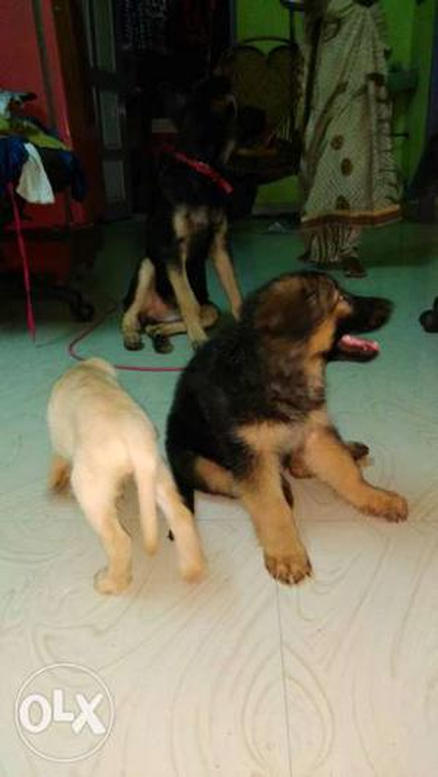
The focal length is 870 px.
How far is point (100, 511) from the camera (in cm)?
114.7
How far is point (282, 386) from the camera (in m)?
1.23
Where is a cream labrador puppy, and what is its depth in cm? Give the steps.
Position in the image: (108, 462)
Edges: (70, 371), (187, 579)
Span in pixels = sqrt((187 - 70)^2 + (579 - 371)^2) = 239 px
Physical span ≈ 32.0 cm
Depth = focal length * physical span / span in pixels = 870 * 32.0 / 239 = 116.5 cm
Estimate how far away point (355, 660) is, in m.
1.09
